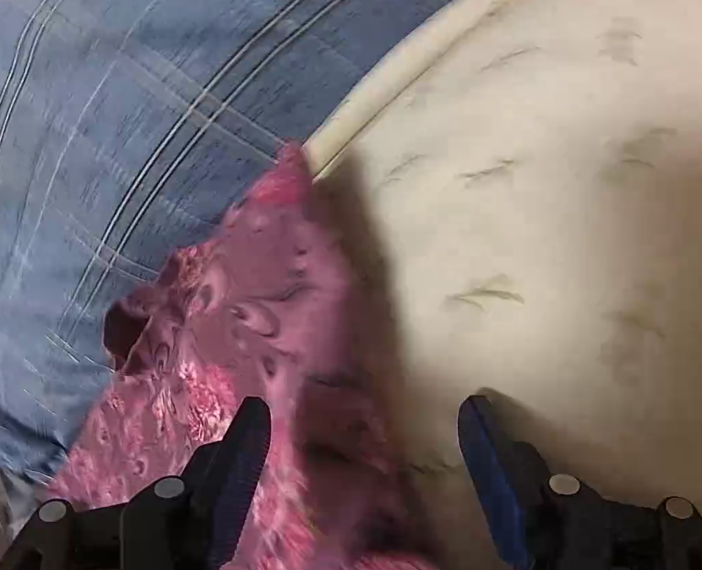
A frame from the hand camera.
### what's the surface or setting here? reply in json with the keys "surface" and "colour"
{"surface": "checked fabric, like a bedspread", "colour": "blue"}

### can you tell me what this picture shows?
a robot gripper's two dark fingers are reaching toward a shiny pink patterned cloth lying against a cream padded item with a leafy print, on blue checked fabric.

### Please compare the spot @ x=242, y=349 and the spot at pixel x=165, y=289 and say which is nearer to the camera.
the spot @ x=242, y=349

### Check: the spot at pixel x=629, y=290 nearer than 4 cm to camera? Answer yes or no.
no

### I want to know how far the spot at pixel x=406, y=60 is from the camera.
21.5 cm

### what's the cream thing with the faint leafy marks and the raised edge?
a piped cushion or similar padded item

### quick q: the spot at pixel x=557, y=315 under 6 cm from the cam? Answer yes or no.
no

